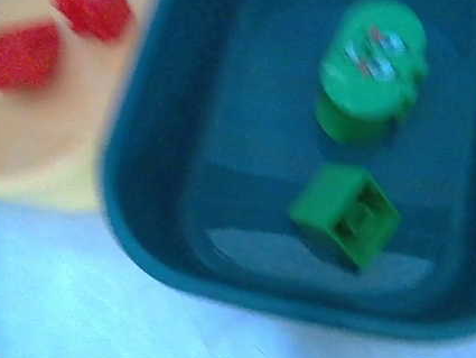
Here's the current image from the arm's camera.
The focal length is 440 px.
Q1. Is the green face brick at pixel (373, 70) too wide to go between the gripper's fingers at their full opening of 100 mm?
A1. No

Q2. Tell me: right or left, which way does the small green plastic brick at pixel (341, 210) have to move to be centred across the width of the photo?
A2. Left

Q3. In the wrist camera's frame, what's the left/right, up/down and forward/back translation from the green face brick at pixel (373, 70) to the small green plastic brick at pixel (341, 210)? [millimeters] Roughly is fine.
A3. Left: 16 mm; down: 64 mm; back: 12 mm

